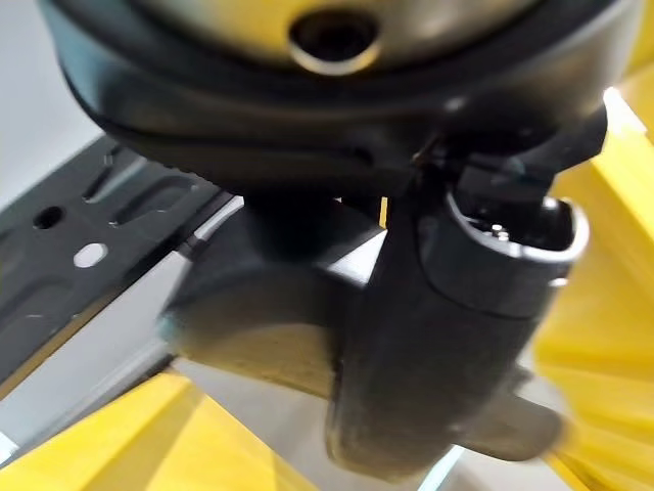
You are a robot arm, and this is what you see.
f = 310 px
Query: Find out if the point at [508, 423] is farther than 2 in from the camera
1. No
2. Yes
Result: 2
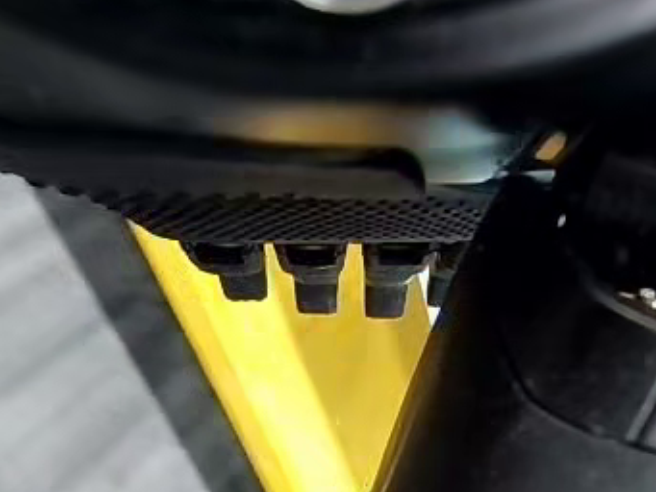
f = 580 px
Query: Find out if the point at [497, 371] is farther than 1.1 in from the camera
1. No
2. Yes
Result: 2
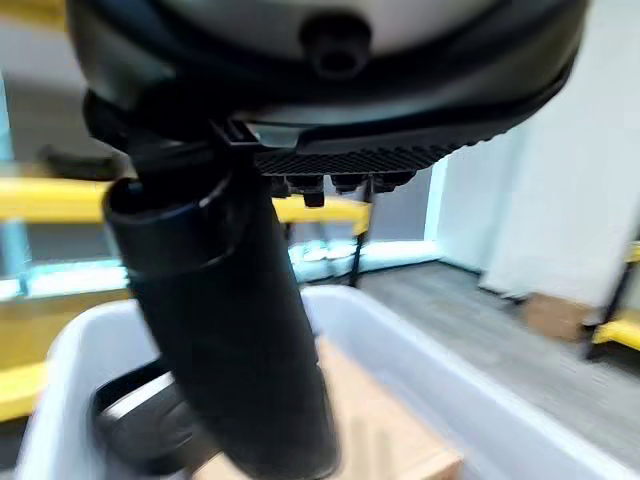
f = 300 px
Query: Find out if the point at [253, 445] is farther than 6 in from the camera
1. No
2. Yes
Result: 1
